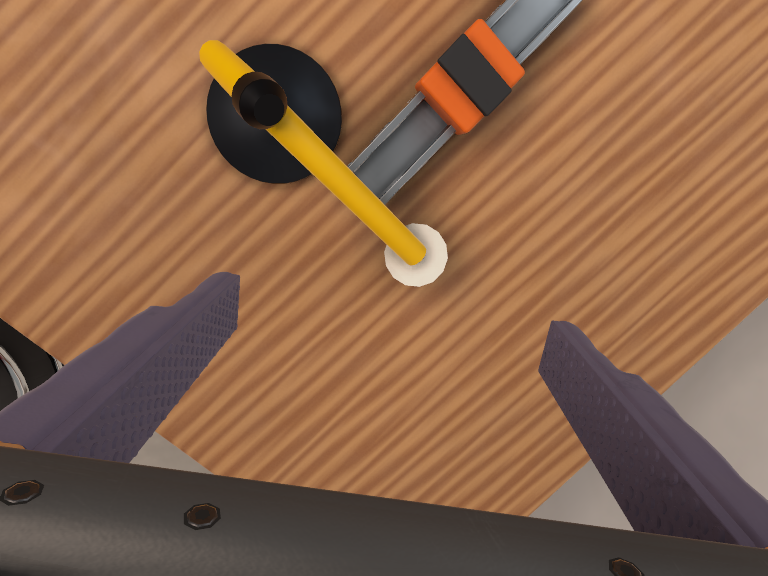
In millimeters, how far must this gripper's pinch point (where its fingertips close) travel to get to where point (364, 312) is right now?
299

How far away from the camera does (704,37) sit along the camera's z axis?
1.570 ft

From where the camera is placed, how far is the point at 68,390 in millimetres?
108

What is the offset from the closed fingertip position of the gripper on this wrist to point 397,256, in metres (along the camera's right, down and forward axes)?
(0.008, -0.043, 0.229)

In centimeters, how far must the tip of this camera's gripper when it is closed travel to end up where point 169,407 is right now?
9.3

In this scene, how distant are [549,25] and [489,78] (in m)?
0.081

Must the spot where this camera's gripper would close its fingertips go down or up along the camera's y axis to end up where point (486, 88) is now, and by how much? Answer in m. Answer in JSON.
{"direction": "up", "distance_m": 0.181}

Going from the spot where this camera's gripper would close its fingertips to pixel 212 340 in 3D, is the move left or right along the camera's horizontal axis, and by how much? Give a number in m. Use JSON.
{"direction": "left", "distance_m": 0.064}

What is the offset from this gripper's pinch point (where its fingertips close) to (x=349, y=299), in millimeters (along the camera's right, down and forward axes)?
(-38, -3, 293)

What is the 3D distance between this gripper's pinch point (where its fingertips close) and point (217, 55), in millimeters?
270

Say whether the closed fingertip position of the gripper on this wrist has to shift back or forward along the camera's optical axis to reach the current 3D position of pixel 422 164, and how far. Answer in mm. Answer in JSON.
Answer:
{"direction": "forward", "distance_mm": 241}

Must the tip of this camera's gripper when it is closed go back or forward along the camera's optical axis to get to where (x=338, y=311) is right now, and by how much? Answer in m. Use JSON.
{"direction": "forward", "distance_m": 0.295}

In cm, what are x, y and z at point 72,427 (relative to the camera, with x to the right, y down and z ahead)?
(-6.1, 2.7, 9.7)

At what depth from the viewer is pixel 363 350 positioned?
1.691 feet

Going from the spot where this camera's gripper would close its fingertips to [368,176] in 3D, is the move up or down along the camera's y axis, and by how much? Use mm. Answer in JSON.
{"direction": "up", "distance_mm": 119}

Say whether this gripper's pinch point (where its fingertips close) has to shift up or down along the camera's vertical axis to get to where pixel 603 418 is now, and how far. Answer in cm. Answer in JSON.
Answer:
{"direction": "down", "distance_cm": 2.5}

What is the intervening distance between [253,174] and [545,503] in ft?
3.028

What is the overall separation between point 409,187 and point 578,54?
201 mm

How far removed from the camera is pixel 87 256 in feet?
1.523

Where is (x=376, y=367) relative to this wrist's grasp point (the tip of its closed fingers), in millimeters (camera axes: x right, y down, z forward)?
(-12, 68, 314)
